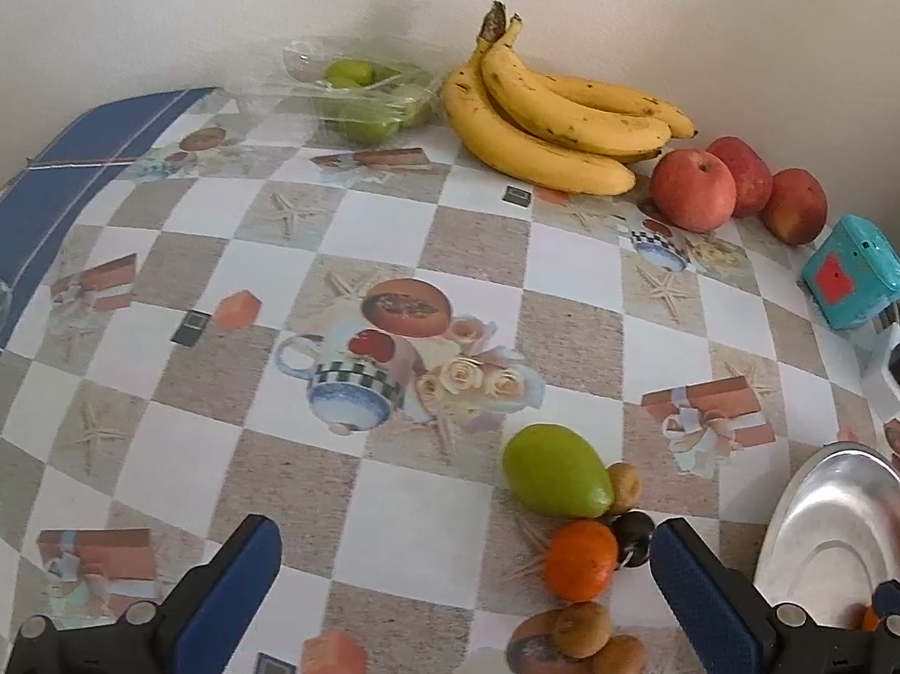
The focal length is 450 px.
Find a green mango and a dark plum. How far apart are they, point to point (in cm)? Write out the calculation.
Green mango: pixel (555, 471), depth ≈ 18.7 cm
Dark plum: pixel (634, 534), depth ≈ 18.6 cm
Difference across the image ≈ 5.0 cm
Depth difference = 18.7 − 18.6 = 0.1 cm
Straight-line distance = √(difference across the image² + depth difference²) = √(5.0² + 0.1²) = 5.0 cm
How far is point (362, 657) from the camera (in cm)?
16.9
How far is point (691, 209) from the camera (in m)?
0.295
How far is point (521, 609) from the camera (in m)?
0.187
